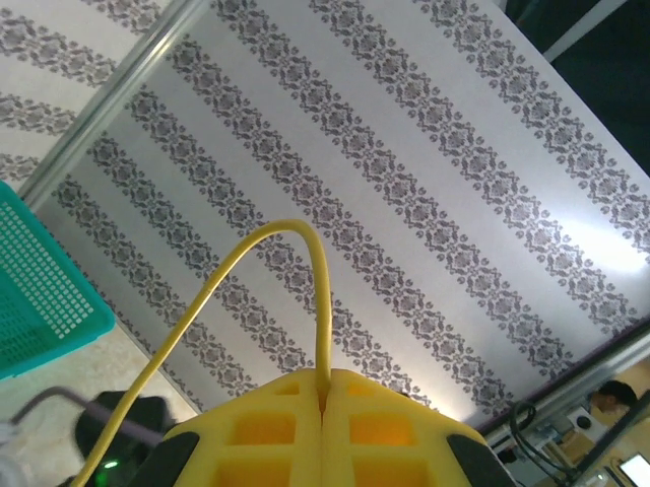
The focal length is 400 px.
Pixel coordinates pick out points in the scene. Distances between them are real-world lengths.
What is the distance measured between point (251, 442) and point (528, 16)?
3.502 meters

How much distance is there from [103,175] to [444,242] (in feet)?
2.384

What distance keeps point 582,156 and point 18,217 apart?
98.8 centimetres

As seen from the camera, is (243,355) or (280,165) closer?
(280,165)

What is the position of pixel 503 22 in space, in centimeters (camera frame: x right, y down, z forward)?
(31.6, -38.3, 67.6)

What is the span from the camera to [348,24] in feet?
2.374

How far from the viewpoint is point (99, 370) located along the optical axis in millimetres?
714

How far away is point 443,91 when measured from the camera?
28.02 inches

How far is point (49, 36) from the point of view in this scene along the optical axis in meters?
0.626

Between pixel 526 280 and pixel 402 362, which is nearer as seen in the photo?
pixel 526 280

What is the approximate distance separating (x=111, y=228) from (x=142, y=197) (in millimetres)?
107

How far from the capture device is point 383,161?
75.1cm

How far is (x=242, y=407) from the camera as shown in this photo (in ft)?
0.239

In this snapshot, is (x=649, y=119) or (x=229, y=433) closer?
(x=229, y=433)

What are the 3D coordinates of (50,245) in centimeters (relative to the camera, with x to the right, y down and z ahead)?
(-46.4, -0.3, 68.5)

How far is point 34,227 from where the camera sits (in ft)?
2.254

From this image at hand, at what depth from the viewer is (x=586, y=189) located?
69.7cm

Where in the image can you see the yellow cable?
(295, 225)
